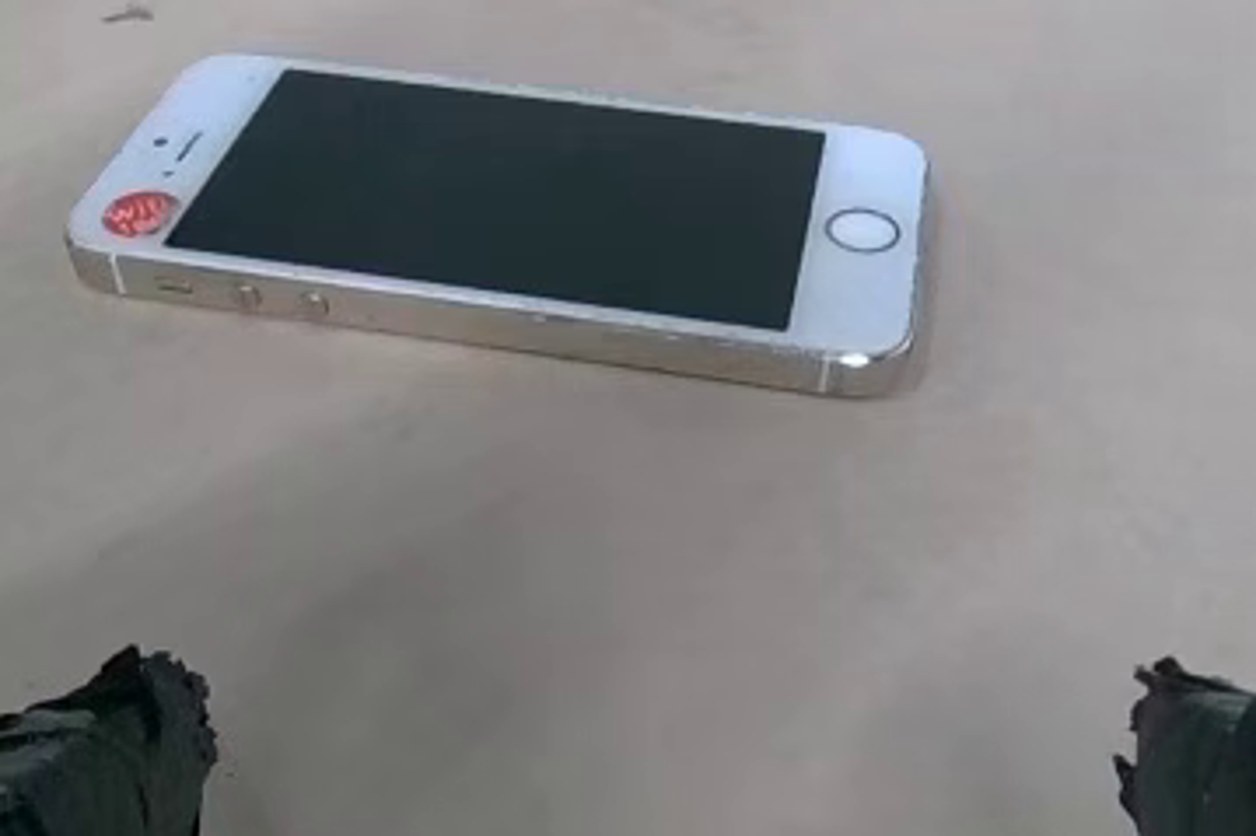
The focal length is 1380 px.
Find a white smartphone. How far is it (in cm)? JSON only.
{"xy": [502, 215], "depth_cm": 19.3}
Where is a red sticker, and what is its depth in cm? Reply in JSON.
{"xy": [138, 215], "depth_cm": 19.3}
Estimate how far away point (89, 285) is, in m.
0.192
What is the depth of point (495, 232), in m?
0.191
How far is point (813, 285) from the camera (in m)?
0.184
